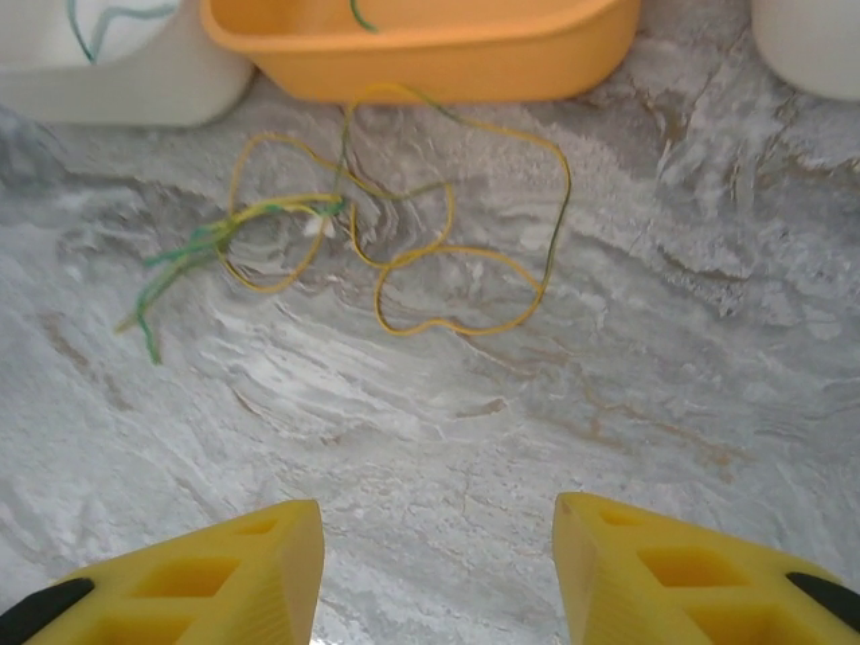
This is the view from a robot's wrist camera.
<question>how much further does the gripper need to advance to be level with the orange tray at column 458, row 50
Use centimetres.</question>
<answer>19.7</answer>
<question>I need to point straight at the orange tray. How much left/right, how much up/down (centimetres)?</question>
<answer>right by 1.2, up by 8.3</answer>
